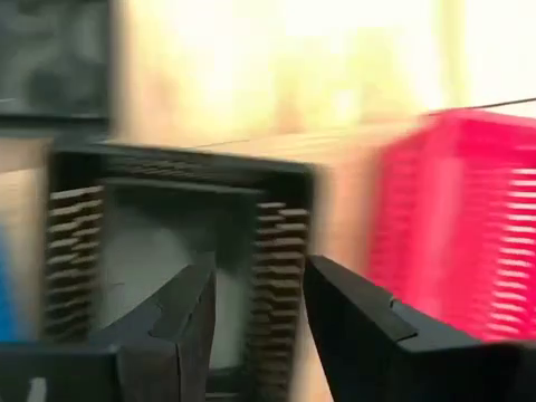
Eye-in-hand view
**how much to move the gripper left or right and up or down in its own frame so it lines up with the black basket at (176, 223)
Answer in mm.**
Left: 39 mm / down: 23 mm

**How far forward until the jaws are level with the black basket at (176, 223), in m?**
0.084 m

